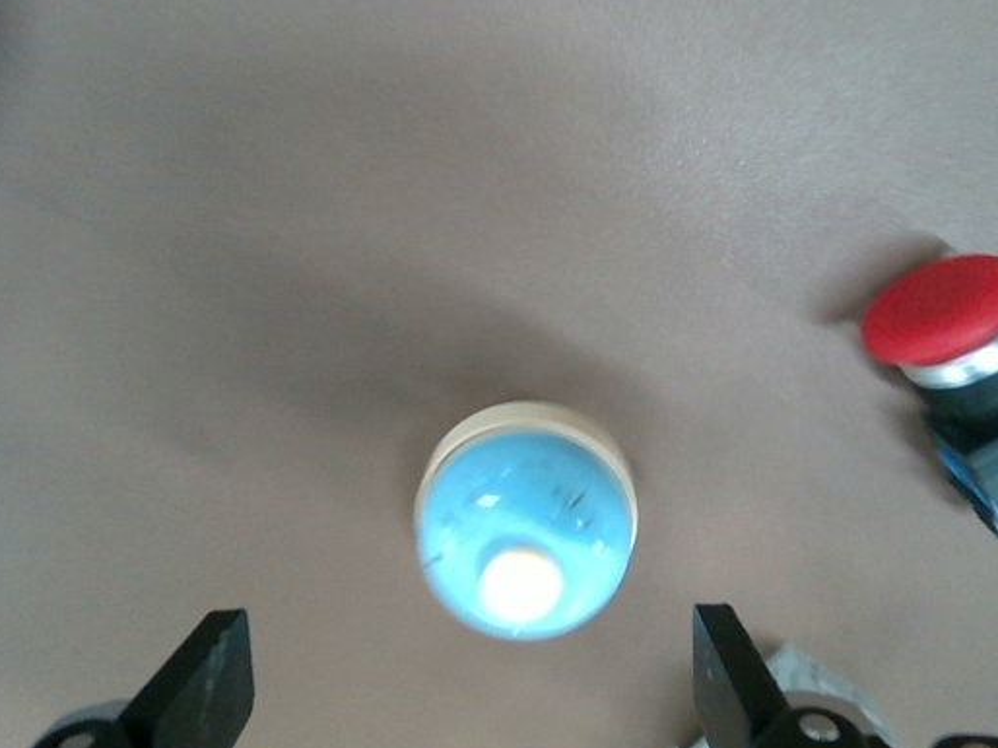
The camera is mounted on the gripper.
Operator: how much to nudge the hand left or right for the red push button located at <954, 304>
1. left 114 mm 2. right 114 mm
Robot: 2.
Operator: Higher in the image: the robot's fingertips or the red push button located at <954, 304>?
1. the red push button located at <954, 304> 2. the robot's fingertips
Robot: 1.
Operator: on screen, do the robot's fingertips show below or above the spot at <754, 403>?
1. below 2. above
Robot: 1.
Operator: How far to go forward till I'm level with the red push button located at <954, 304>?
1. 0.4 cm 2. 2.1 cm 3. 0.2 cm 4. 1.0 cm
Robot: 2.
